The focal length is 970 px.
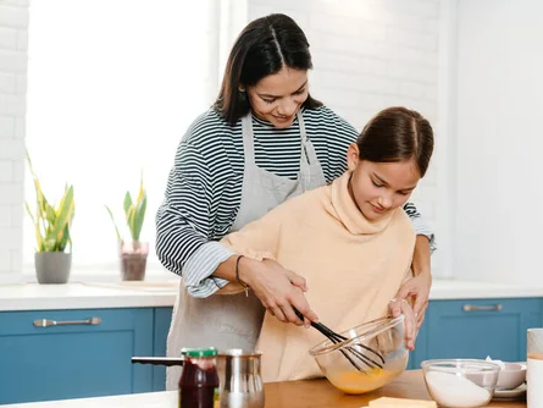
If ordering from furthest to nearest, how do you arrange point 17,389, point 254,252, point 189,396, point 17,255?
point 17,255 → point 17,389 → point 254,252 → point 189,396

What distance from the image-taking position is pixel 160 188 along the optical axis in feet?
15.4

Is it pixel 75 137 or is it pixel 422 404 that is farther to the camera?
pixel 75 137

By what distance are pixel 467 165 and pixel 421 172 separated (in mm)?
2842

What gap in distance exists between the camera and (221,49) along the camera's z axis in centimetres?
479

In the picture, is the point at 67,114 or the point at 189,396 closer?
the point at 189,396

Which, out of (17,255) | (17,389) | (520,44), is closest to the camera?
(17,389)

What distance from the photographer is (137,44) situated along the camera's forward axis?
4.69 m

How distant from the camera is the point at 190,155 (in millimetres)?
2695

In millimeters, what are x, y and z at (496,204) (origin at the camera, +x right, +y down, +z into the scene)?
(1166, 3, 4987)

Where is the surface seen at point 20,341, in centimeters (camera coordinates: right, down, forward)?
(-86, 47, 335)

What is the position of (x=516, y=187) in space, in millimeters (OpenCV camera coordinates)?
(1241, -83, 4856)

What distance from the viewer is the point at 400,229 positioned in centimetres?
263

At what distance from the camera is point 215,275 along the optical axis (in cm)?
247

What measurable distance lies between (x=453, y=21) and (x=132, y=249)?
7.32 feet

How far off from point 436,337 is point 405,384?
7.01ft

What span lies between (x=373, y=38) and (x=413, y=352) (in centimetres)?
171

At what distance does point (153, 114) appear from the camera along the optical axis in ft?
15.5

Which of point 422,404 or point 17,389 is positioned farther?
point 17,389

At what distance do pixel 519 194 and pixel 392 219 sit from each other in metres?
2.39

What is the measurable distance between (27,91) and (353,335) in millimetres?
2593

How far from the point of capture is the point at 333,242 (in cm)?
253

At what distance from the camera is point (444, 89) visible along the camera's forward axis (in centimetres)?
524
